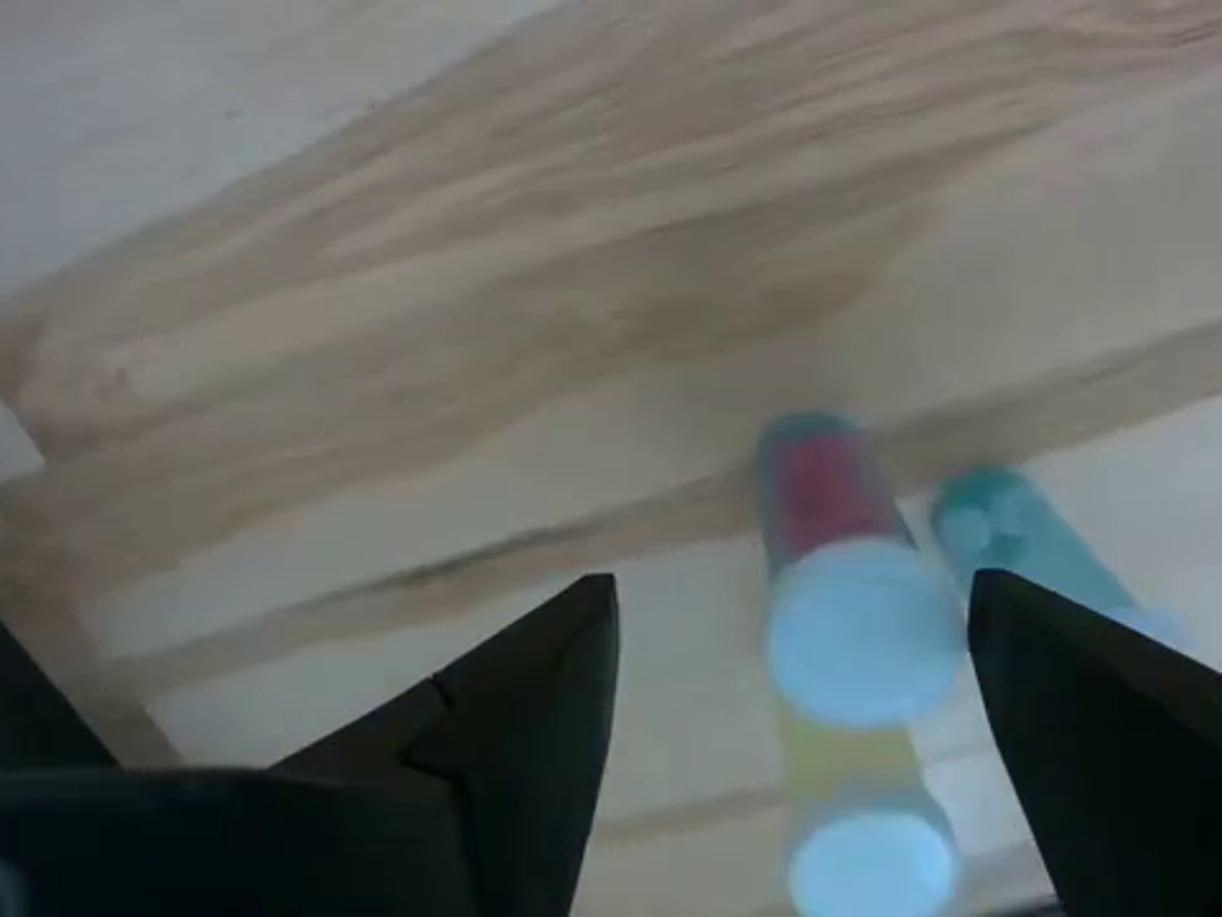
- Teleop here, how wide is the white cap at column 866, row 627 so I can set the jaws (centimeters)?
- 2.5 centimeters
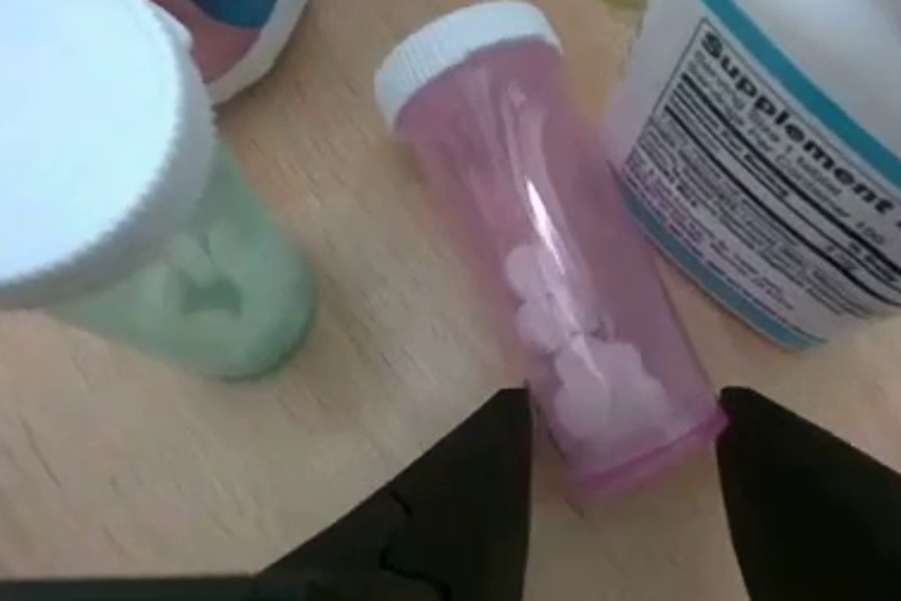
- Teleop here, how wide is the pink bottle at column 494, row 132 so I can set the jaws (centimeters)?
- 2.1 centimeters
